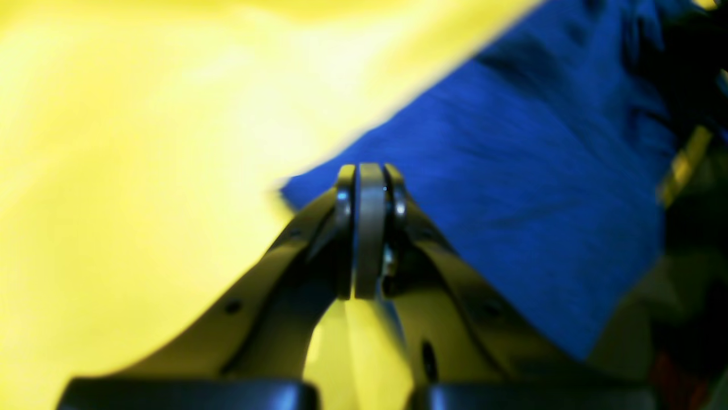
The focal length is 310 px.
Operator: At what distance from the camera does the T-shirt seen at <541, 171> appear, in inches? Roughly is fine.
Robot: 9 inches
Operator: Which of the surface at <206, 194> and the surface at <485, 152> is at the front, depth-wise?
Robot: the surface at <206, 194>
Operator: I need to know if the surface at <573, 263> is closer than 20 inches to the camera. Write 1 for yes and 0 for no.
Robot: 1
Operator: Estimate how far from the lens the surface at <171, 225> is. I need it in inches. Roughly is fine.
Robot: 6 inches
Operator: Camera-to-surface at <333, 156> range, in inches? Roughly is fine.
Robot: 8 inches
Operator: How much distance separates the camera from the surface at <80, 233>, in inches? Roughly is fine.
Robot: 6 inches
